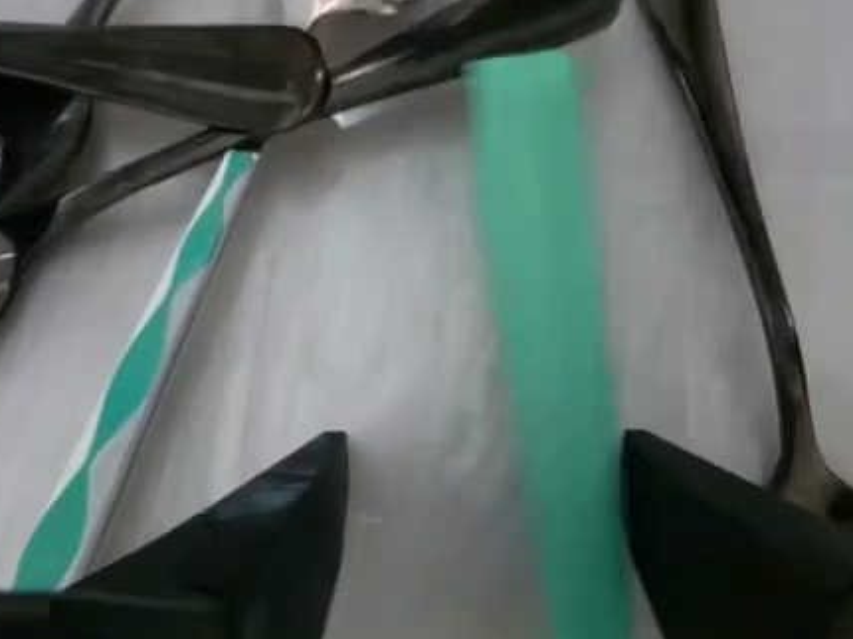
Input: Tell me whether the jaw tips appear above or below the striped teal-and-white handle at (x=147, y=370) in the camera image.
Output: Below
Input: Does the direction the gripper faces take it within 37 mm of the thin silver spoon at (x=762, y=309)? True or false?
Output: False
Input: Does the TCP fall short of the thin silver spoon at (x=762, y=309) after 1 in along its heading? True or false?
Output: False
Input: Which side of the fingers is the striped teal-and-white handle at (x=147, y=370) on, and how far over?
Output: Left: 55 mm
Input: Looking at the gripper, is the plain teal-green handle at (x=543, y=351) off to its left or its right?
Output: Right
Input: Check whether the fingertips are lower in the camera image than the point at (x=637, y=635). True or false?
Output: False
